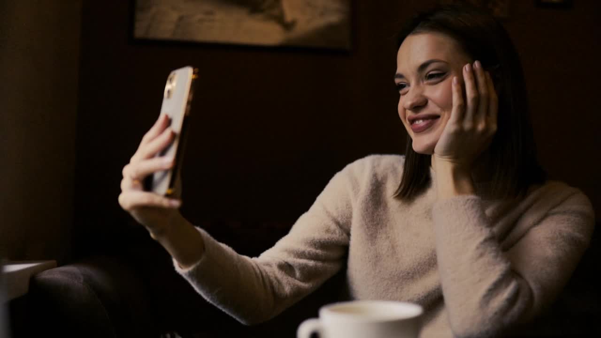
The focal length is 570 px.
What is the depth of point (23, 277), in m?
1.116
